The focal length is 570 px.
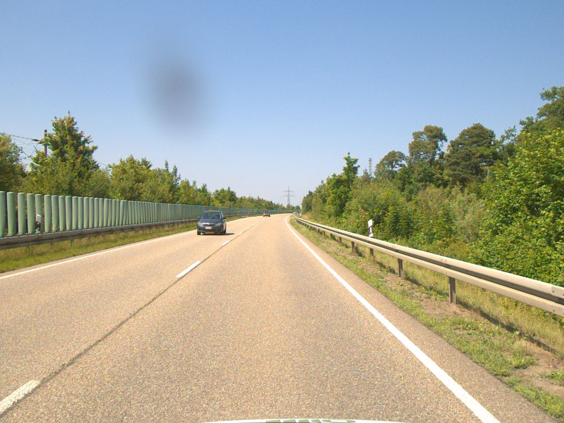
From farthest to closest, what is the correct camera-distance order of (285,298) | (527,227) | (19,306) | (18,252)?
(18,252), (527,227), (285,298), (19,306)

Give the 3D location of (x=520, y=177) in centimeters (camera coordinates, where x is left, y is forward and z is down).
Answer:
(-599, 1430, -81)

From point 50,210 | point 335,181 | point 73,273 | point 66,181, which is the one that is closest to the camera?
point 73,273

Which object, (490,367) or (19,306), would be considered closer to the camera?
(490,367)

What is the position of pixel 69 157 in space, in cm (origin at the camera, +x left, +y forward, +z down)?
(1147, 3068, -279)

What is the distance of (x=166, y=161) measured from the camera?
59.7 metres

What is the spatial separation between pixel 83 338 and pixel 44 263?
32.7ft

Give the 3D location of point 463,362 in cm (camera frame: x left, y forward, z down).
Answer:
(-192, 604, 153)

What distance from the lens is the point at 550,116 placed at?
59.4 m

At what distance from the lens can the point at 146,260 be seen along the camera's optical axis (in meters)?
17.2

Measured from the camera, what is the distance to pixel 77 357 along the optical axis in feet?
19.5

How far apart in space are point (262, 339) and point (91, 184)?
27194 millimetres

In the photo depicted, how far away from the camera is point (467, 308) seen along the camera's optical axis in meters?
9.77

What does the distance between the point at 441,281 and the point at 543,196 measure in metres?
3.19

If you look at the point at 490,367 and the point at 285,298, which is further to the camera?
the point at 285,298

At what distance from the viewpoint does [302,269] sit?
15.3 metres

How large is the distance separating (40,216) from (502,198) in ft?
45.4

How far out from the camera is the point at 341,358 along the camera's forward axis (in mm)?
6084

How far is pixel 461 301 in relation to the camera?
10.3m

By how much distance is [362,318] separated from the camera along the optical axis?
8.34 metres

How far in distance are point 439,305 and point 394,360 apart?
14.0ft

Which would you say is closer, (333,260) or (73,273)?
(73,273)

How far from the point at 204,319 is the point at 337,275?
635 cm
